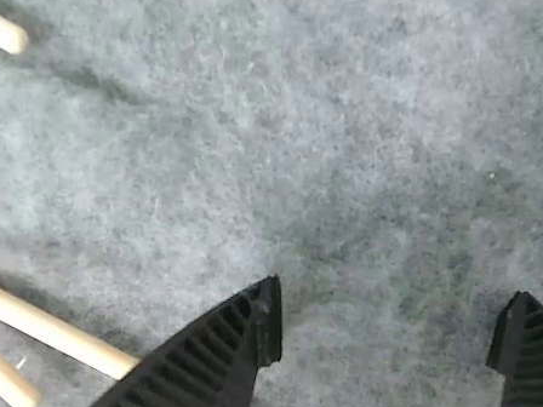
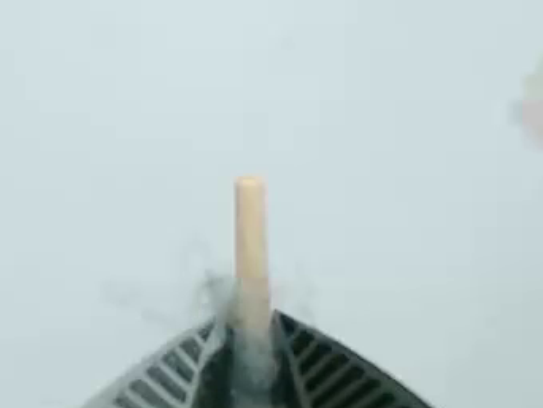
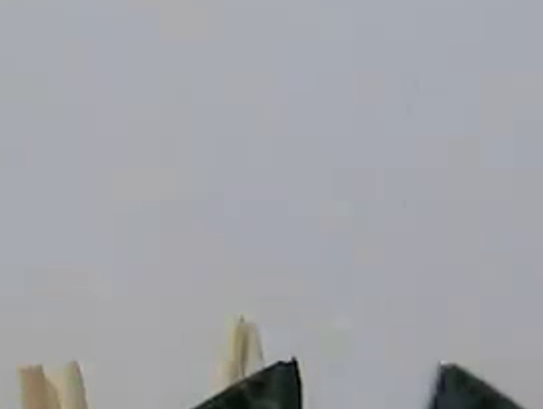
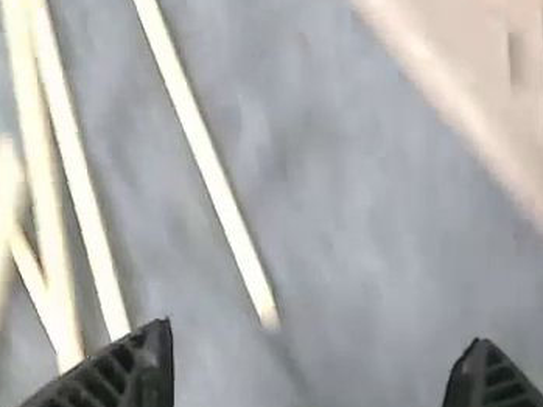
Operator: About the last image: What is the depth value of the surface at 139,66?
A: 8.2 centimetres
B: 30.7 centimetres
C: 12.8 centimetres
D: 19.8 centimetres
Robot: D: 19.8 centimetres
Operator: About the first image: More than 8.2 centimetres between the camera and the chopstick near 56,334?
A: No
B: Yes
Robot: B: Yes
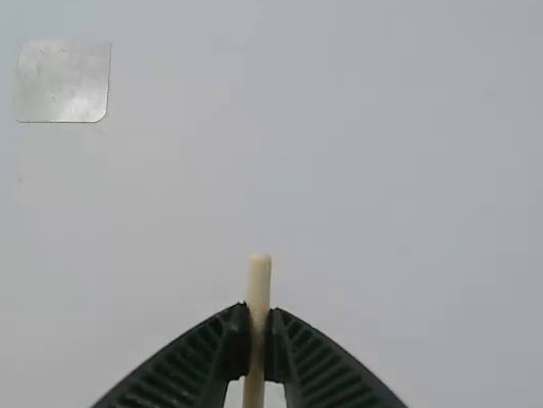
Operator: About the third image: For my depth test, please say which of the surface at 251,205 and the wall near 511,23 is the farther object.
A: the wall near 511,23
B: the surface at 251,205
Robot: B: the surface at 251,205
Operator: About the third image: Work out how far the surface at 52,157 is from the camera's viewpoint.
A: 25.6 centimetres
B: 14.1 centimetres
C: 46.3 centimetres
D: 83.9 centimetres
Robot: C: 46.3 centimetres
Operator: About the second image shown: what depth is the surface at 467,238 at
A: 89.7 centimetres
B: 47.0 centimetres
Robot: B: 47.0 centimetres
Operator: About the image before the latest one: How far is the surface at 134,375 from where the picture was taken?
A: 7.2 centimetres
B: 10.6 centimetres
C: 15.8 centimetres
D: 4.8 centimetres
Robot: B: 10.6 centimetres
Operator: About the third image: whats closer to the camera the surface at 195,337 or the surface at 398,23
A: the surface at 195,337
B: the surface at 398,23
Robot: B: the surface at 398,23
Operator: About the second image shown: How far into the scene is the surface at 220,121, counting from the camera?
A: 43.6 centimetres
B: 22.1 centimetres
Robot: A: 43.6 centimetres
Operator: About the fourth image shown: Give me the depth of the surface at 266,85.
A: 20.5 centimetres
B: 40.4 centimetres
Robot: A: 20.5 centimetres
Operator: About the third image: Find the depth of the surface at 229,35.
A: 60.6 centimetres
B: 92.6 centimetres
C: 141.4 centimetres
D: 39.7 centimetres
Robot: D: 39.7 centimetres
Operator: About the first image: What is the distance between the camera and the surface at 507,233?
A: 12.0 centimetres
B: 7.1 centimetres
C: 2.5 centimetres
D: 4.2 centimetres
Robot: A: 12.0 centimetres
